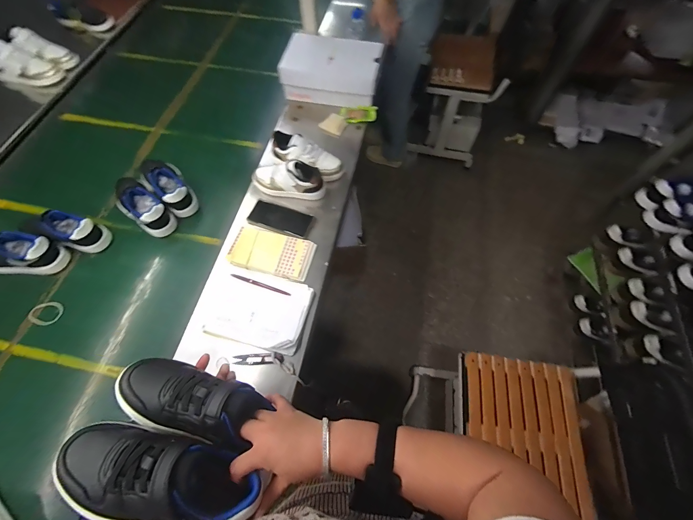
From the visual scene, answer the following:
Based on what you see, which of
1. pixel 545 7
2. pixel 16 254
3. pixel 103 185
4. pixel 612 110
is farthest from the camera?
pixel 612 110

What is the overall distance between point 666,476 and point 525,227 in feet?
4.037

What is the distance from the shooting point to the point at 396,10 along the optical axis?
1.039 meters

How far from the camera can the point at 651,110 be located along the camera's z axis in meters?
1.704

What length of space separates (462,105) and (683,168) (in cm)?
94.1

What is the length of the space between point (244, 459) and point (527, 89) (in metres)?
2.089

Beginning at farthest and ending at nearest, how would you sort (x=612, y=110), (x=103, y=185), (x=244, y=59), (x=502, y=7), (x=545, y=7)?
(x=612, y=110) > (x=502, y=7) > (x=545, y=7) > (x=244, y=59) > (x=103, y=185)

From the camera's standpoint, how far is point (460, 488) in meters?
0.292

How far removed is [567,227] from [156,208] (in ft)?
6.063

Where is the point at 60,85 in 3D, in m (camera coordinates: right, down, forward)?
(-0.974, -0.595, 1.052)

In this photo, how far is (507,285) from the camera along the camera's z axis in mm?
1452

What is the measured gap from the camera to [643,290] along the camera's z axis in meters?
0.961

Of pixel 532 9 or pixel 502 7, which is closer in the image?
pixel 532 9

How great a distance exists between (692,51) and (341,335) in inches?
81.61

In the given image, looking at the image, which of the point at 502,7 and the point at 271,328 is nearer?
the point at 271,328

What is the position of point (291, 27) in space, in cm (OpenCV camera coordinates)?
(-20.6, -87.6, 116.3)

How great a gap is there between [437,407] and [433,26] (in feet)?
4.832

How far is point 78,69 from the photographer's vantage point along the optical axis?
1.061 m

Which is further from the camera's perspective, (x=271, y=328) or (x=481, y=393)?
(x=481, y=393)

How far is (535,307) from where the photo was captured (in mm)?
1395

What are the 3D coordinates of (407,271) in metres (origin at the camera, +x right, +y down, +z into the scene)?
(0.296, 0.056, 1.494)

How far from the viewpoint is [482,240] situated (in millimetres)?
1568

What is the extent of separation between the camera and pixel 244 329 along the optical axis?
2.184ft
